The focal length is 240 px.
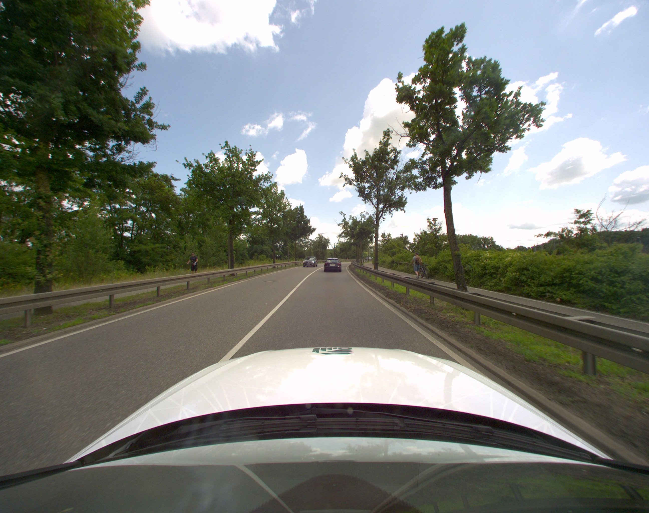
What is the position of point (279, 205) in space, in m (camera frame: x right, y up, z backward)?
(-6.00, 6.00, -29.60)

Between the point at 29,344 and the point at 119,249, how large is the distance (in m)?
25.9

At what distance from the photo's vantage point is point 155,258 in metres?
24.4

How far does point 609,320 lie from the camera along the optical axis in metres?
5.15

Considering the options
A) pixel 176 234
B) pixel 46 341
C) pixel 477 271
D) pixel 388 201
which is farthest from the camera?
pixel 176 234

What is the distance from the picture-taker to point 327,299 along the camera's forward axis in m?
8.99

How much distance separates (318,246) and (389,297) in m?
58.8

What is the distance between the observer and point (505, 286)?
29.1ft

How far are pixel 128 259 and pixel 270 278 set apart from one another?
67.6 ft

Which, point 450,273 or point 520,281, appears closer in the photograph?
point 520,281

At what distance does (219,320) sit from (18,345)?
3.29 m

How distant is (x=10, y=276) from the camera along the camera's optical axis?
13.1 m

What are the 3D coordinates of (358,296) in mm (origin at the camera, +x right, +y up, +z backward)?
(1166, -1616, -9694)

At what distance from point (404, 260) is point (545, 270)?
16.7 metres

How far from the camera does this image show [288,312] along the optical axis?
22.2 ft

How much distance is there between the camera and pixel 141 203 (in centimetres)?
2415

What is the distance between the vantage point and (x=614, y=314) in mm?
5478

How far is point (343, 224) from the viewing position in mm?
39428

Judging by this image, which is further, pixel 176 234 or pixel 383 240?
pixel 383 240

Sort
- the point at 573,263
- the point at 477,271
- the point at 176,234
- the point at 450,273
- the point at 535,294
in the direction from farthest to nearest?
the point at 176,234, the point at 450,273, the point at 477,271, the point at 535,294, the point at 573,263

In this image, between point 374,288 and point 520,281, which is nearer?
point 520,281

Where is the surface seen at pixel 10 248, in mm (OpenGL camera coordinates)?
(-14782, 280, -11278)

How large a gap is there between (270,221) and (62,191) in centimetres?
2519
